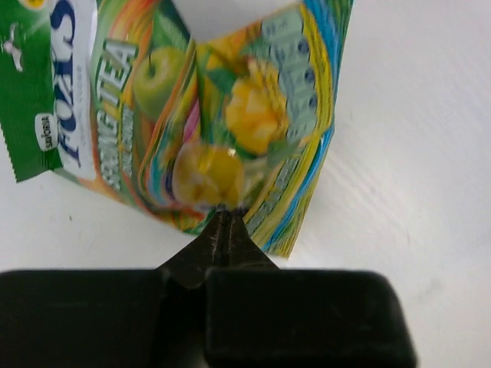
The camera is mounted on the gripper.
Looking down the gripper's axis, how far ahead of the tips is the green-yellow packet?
1.4 centimeters.

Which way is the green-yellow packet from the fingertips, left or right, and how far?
Left: 2.0 centimeters.

